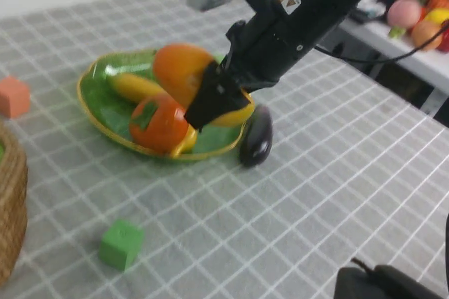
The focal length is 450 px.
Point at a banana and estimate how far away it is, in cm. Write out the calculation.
Location: (132, 86)
Opposite edges: (130, 101), (140, 76)
Apparent size = √((140 − 130)² + (101 − 76)²) = 27 px
Actual size ≈ 4.3 cm
Distance = focal length × actual size ÷ apparent size = 450 × 4.3 ÷ 27 = 71.7 cm
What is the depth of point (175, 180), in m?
0.644
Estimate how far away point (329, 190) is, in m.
0.715
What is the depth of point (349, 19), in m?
1.236
